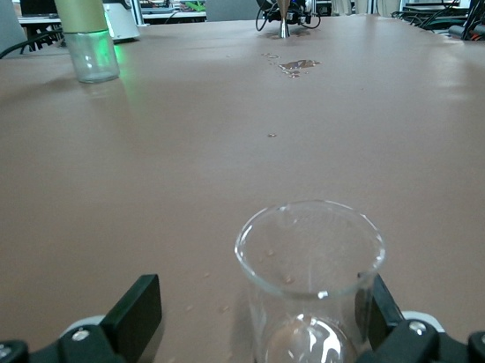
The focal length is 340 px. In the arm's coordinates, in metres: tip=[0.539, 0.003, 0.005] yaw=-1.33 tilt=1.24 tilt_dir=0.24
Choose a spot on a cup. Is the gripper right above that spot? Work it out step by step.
Cup: at (309, 275)
Spot straight below the gripper: (262, 285)
Error right in the picture: about 0.025 m
Error up in the picture: about 0.012 m
Picture right, in the arm's axes = (cos(yaw), sin(yaw)) = (cos(-1.33), sin(-1.33)) = (0.238, -0.971)
Picture up, in the arm's axes = (-sin(yaw), cos(yaw)) = (0.971, 0.238)
Move = error right * picture right + error up * picture up = 0.025 * (0.238, -0.971) + 0.012 * (0.971, 0.238) = (0.018, -0.021) m
New position = tip + move = (0.539, 0.003) + (0.018, -0.021) = (0.557, -0.018) m
Distance to move = sqrt(0.018^2 + (-0.021)^2) = 0.028 m
Lined up (within 0.02 m)? 0.028 >= 0.02, so no
